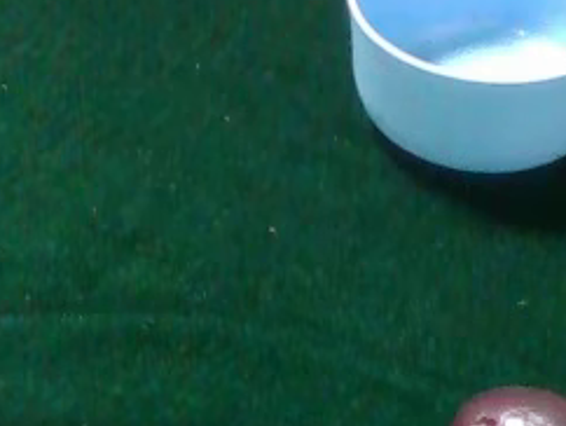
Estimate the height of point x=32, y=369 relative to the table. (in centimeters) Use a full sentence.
Measured up from the table, point x=32, y=369 is at 0.0 cm.
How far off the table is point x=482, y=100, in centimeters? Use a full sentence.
Measured up from the table, point x=482, y=100 is at 4.4 cm.
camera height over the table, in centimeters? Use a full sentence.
The camera is 37.5 cm above the table.
